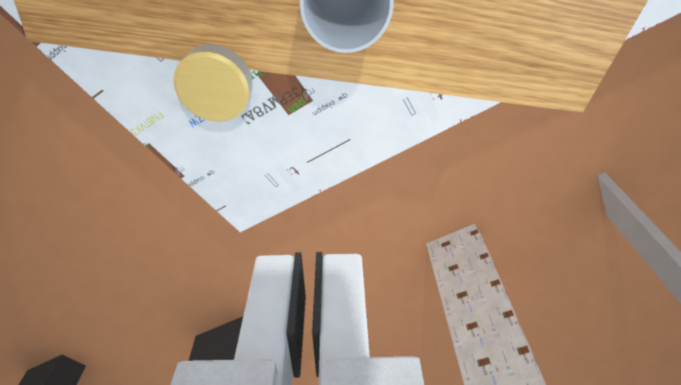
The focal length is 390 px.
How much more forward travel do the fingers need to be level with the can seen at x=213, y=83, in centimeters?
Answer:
34.1 cm
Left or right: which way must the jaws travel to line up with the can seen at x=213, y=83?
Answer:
left
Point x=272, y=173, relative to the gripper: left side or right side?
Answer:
left
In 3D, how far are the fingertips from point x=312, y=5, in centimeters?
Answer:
35.0 cm
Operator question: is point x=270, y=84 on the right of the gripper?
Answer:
no
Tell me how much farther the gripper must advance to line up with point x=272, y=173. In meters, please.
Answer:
0.381 m
